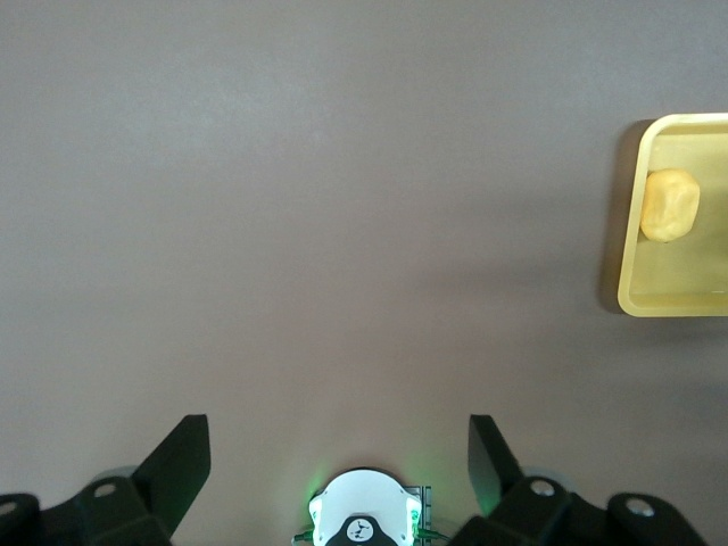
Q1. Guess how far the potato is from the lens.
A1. about 20.9 in

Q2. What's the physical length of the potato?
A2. about 3.5 in

